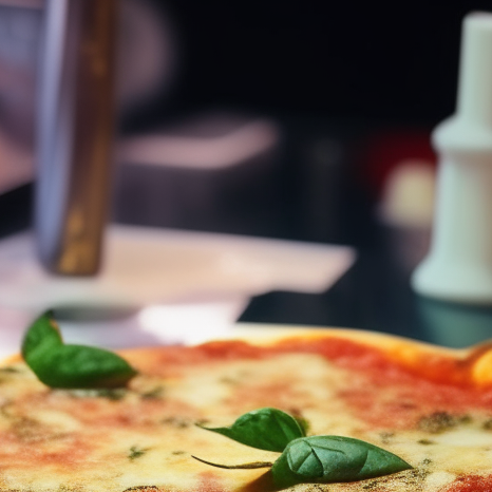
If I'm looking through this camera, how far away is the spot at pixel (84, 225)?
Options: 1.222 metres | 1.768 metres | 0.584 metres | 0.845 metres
0.845 metres
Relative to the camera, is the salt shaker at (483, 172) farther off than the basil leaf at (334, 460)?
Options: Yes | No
Yes
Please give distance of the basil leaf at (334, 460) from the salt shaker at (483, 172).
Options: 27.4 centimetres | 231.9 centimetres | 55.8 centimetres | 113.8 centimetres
27.4 centimetres
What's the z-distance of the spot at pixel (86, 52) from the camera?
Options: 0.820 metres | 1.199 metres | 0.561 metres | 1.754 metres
0.820 metres
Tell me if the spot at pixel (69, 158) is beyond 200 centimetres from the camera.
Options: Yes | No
No
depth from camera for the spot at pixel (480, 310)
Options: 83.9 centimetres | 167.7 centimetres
83.9 centimetres
